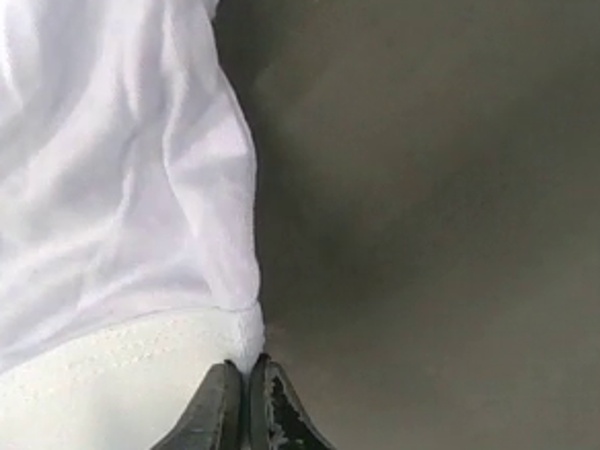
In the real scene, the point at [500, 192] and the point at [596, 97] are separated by 27 millimetres, point to point.
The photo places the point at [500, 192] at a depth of 174 millimetres.
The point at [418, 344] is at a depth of 184 millimetres.
